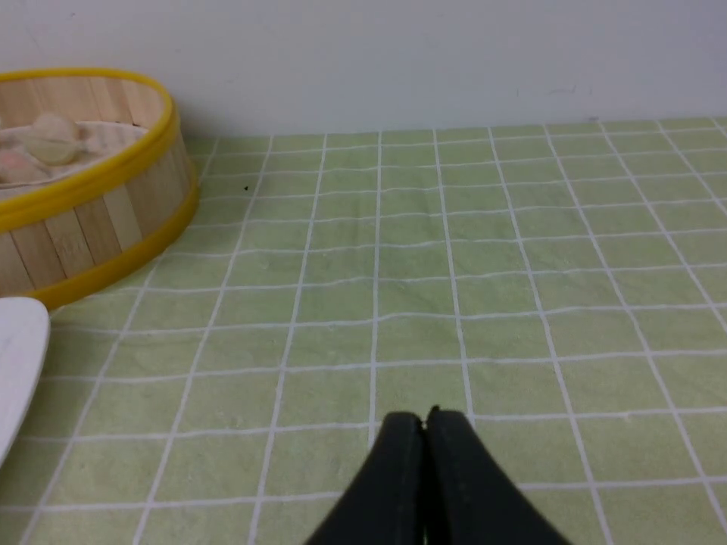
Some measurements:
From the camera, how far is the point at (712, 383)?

About 33 centimetres from the camera.

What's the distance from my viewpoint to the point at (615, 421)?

Roughly 31 centimetres from the viewpoint.

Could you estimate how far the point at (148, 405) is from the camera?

Approximately 35 centimetres.

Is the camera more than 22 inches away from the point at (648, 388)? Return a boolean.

false

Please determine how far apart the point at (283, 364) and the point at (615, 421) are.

Estimated: 17 centimetres.

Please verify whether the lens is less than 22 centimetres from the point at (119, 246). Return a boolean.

false

